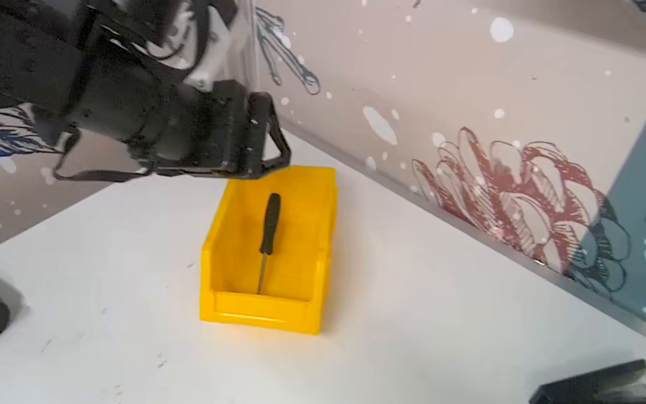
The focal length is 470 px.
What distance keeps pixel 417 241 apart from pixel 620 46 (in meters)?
0.257

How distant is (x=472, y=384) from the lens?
1.435ft

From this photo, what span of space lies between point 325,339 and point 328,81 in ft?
1.231

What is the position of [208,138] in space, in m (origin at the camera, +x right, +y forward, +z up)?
(-0.089, 0.354, 0.044)

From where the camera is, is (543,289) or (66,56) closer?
(66,56)

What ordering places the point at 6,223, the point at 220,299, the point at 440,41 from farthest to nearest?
the point at 6,223, the point at 440,41, the point at 220,299

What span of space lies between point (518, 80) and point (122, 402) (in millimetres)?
500

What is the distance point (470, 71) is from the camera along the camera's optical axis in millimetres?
553

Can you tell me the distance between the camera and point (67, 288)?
499mm

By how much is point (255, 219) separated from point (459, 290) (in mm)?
251

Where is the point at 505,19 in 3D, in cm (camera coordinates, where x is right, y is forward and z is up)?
(18.1, 50.8, 17.0)

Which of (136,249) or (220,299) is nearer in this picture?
(220,299)

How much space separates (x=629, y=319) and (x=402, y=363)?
260mm

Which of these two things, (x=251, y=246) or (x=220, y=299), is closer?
(x=220, y=299)

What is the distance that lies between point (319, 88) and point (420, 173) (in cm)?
19.6

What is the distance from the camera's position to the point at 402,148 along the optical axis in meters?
0.660

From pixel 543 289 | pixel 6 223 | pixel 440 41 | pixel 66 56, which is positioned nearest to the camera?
pixel 66 56

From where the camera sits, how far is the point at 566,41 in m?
0.479

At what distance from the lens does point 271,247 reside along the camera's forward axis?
0.527 metres

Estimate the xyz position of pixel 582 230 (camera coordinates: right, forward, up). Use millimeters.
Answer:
(278, 538, -32)

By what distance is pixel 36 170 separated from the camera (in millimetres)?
619

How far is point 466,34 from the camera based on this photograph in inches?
21.31

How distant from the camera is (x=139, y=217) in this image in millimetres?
590
